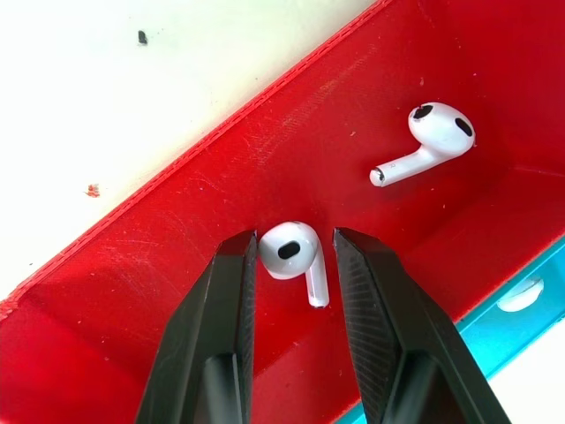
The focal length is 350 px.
(1) For this image, determine the depth of the point at (100, 265). In cm, please. Leave out the unit.
Solution: 10.2
(2) What's the 3D distance the point at (127, 94) to the earbuds at (292, 251)? In cm, please. Leave out the unit.
Solution: 6.3
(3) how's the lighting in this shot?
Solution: bright, white areas nearly washed out
(4) What's the depth of the earbuds at (292, 251) in this frame? In cm, please. Leave out the unit.
Solution: 10.2
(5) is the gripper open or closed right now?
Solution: It's open, with a gap between the two fingers.
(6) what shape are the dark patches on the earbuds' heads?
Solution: roughly oval
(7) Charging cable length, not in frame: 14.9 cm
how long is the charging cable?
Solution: 14.9 cm
